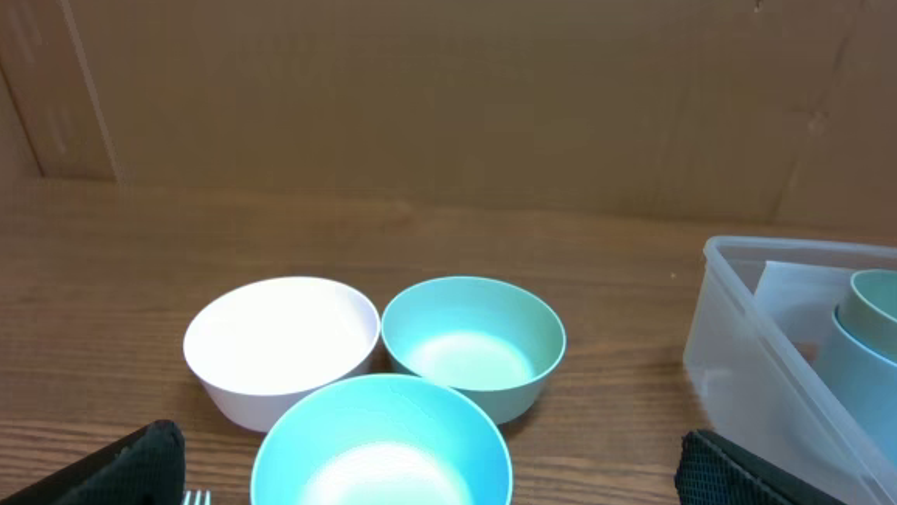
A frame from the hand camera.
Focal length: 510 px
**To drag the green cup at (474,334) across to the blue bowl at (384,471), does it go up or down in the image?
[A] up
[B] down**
[B]

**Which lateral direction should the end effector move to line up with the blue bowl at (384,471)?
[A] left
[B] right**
[A]

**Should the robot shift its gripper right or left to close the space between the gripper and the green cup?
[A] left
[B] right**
[B]

